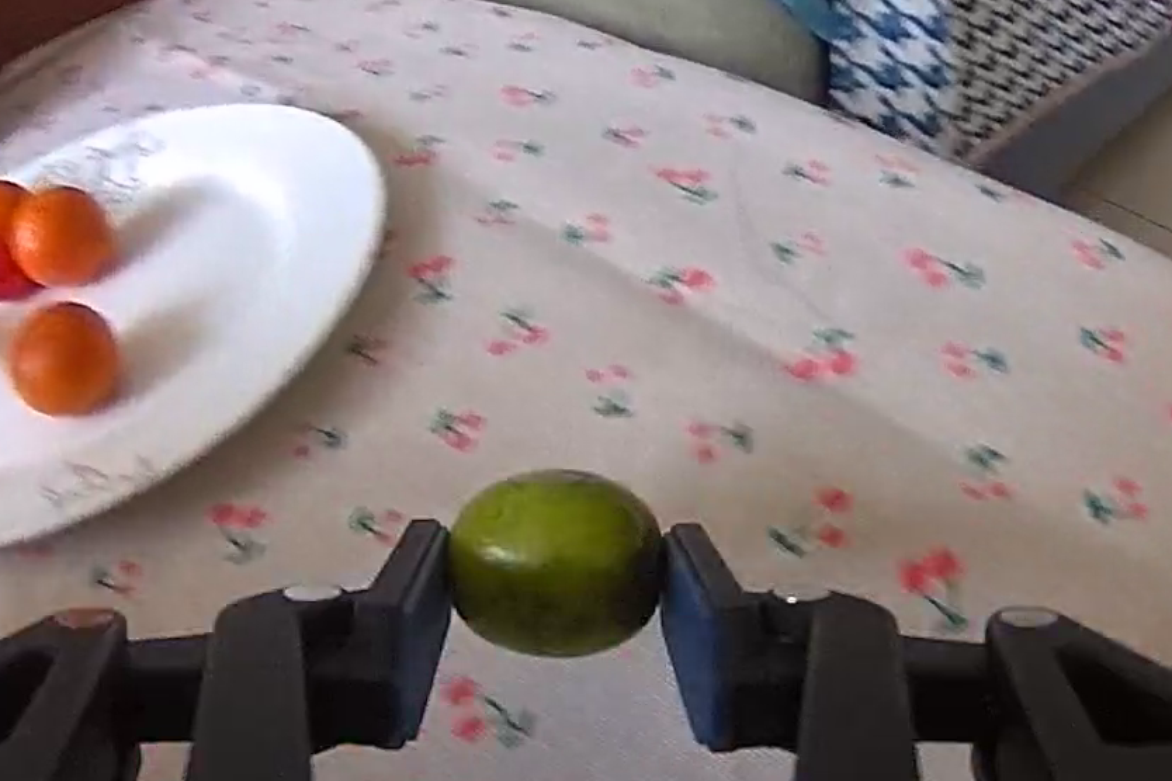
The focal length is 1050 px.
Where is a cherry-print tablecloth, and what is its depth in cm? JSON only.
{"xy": [846, 313], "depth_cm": 24.7}
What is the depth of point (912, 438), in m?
0.215
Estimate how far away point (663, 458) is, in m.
0.225
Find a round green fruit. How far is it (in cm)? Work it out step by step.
Pixel: (558, 562)
Edges: (556, 469), (556, 658)
Size in pixels = 658 − 469 = 189 px
Actual size ≈ 2.3 cm
Depth = focal length × actual size ÷ size in pixels = 1050 × 2.3 ÷ 189 = 12.8 cm
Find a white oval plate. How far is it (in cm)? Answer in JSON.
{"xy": [284, 215], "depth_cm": 31.4}
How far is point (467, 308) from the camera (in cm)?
27.4
